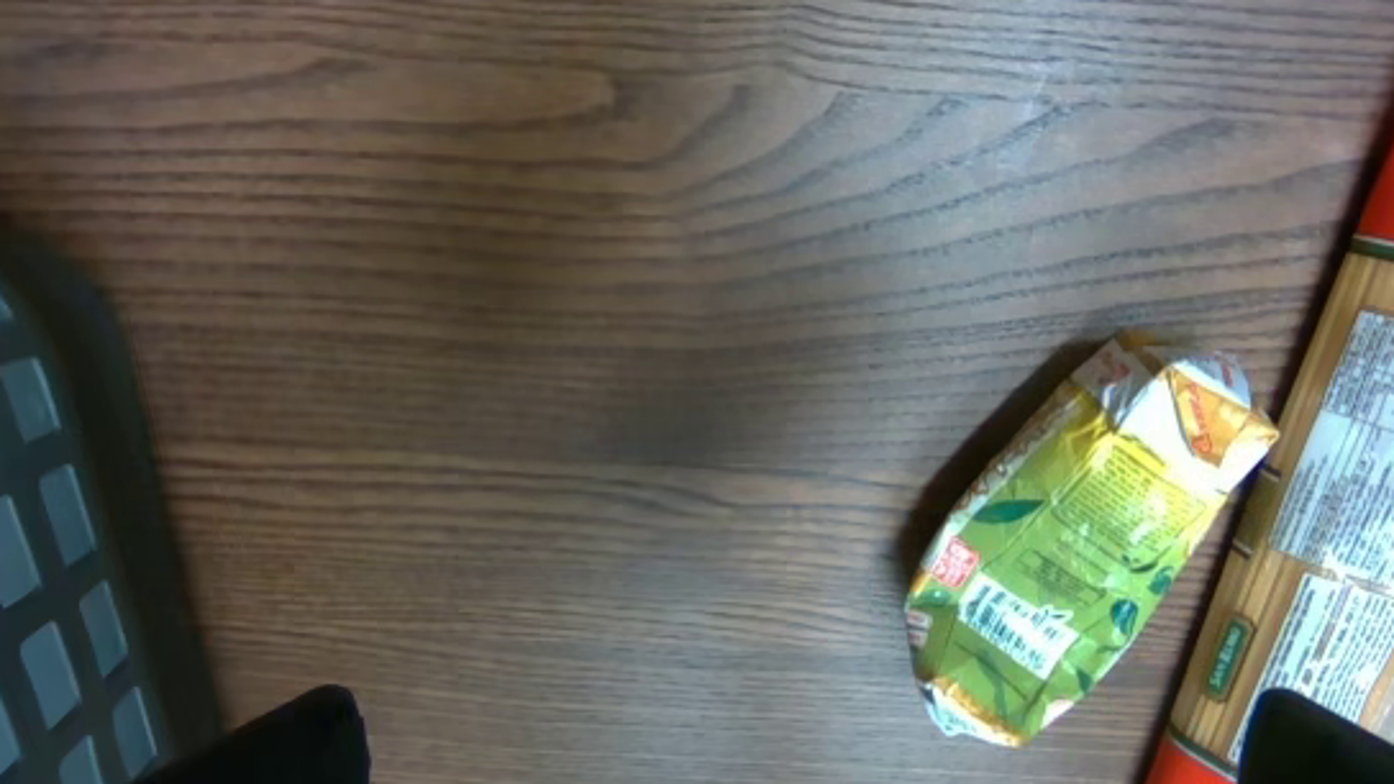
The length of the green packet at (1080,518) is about 13.7 cm.
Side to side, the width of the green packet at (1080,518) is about 6.4 cm.
